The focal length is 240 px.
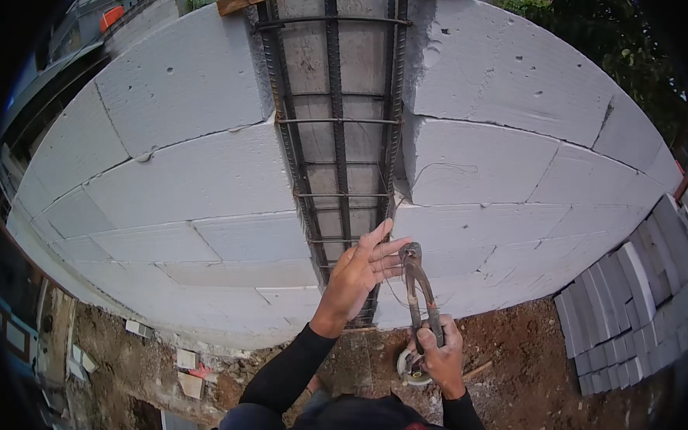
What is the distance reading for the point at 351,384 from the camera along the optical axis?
1.115 meters

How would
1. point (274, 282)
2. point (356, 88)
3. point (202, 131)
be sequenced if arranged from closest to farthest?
point (202, 131)
point (356, 88)
point (274, 282)

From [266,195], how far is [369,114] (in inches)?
9.76

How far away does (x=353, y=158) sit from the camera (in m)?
0.508

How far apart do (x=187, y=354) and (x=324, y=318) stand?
68.91 inches

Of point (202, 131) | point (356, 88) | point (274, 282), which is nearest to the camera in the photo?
point (202, 131)

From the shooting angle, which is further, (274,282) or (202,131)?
(274,282)

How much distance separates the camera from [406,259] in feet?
0.984

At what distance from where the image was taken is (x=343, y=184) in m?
0.456

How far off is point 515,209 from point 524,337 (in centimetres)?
128.5

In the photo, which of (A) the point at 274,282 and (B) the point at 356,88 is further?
(A) the point at 274,282

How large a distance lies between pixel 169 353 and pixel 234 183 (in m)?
1.874

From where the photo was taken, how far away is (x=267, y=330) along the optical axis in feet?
4.043

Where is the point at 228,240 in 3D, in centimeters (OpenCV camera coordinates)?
(-28.3, 5.8, 53.3)

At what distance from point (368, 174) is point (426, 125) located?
0.226 metres

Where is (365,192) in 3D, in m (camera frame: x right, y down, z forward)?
(0.053, -0.054, 0.581)

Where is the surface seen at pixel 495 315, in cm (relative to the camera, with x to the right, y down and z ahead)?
(100.2, 65.0, 123.6)

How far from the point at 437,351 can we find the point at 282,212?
1.264 ft

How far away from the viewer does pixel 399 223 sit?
52.8 cm

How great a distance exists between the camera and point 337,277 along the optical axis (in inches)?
12.34

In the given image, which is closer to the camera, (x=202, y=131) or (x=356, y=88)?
(x=202, y=131)

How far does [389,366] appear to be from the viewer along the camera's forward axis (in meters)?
1.198

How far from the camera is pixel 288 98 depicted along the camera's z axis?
14.54 inches
